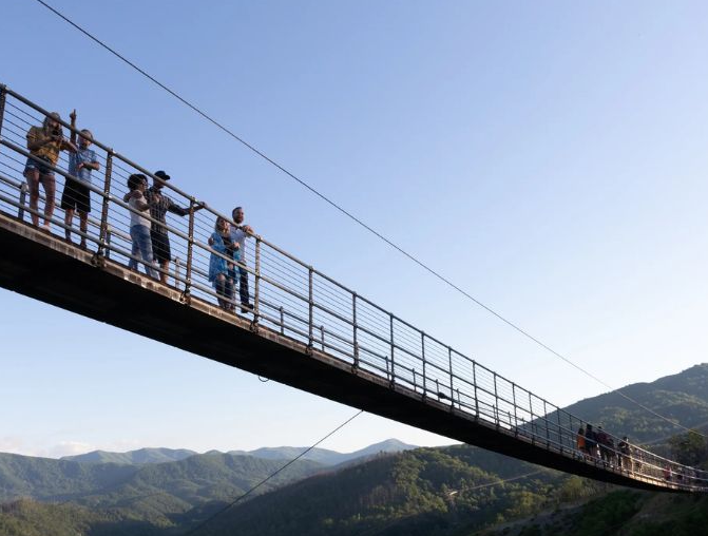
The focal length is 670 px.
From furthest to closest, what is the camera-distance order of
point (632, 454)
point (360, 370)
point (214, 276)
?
point (632, 454) > point (360, 370) > point (214, 276)

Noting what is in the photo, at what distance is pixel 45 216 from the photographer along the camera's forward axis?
8.83 meters

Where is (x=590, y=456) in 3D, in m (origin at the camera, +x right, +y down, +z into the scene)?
(8.38, 6.68, 23.44)

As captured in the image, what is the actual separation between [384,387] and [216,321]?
211 inches

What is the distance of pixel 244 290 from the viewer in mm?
12239

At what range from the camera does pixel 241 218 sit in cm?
1301

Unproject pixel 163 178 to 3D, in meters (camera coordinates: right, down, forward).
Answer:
(-3.18, -1.48, 11.20)

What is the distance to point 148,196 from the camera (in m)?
11.1

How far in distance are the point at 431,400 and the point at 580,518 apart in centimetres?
3072

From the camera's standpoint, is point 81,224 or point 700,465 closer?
point 81,224

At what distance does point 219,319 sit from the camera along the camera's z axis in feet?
36.6

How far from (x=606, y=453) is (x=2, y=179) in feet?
79.8

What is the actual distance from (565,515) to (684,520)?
15.4m

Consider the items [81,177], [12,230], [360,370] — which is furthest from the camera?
[360,370]

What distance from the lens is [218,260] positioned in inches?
479

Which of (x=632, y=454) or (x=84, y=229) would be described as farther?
(x=632, y=454)

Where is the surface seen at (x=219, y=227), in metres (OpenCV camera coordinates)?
(-2.46, -0.74, 12.30)

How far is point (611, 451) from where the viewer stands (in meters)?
23.9

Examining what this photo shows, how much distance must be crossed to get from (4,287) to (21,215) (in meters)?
1.52

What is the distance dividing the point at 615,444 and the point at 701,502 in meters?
9.87

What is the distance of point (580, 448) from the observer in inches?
974

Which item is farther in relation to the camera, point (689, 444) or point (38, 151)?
point (689, 444)

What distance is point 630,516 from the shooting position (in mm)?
37118
